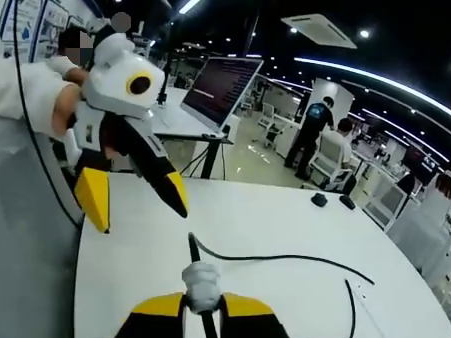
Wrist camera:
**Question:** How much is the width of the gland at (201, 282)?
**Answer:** About 20 millimetres.

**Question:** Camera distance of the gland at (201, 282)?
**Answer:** About 117 millimetres.

